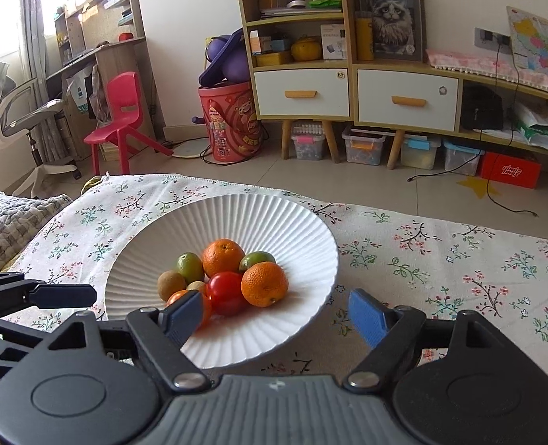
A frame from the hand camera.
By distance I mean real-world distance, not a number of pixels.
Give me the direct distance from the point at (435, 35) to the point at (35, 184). Approx. 226.1 centimetres.
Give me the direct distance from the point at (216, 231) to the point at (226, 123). Approx. 101.3 centimetres.
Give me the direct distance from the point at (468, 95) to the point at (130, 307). Approx. 114.4 centimetres.
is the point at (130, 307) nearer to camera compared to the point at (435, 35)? Yes.
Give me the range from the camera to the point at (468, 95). Approx. 82.0 centimetres.
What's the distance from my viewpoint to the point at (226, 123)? Approx. 122.2 centimetres.
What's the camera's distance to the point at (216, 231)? Approx. 32.0 centimetres.
